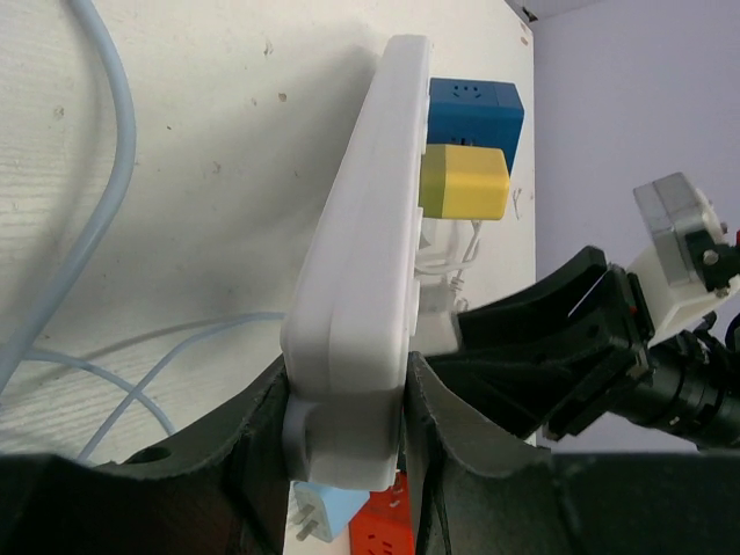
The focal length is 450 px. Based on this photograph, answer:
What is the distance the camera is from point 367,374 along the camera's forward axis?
0.11 m

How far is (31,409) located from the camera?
0.18 metres

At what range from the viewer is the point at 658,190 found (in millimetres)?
213

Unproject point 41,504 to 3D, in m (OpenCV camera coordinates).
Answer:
(-0.025, 0.017, 0.034)

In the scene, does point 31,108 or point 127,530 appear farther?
point 31,108

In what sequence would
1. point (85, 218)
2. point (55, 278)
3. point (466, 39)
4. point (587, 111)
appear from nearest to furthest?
point (55, 278)
point (85, 218)
point (466, 39)
point (587, 111)

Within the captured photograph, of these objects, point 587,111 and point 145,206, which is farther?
point 587,111

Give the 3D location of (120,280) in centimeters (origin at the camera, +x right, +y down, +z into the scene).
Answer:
(-11.2, 0.2, 20.3)

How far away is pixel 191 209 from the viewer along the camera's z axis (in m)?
0.23

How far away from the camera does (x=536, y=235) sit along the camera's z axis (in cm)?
76.9

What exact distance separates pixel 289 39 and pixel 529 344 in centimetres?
23.4

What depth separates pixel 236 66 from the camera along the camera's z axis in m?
0.25

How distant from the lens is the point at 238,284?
25.6 cm

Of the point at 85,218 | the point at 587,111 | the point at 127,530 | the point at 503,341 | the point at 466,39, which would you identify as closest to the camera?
the point at 127,530

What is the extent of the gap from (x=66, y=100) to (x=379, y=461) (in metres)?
0.19

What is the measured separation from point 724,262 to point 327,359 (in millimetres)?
188

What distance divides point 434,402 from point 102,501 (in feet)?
0.23

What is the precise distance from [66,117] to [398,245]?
154 millimetres

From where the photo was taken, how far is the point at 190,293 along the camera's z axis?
0.759 feet

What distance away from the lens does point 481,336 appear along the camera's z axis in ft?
0.97

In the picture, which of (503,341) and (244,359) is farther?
(503,341)

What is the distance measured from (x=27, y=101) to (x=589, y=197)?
72.7 cm

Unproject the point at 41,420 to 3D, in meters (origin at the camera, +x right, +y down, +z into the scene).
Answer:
(-0.131, 0.057, 0.179)
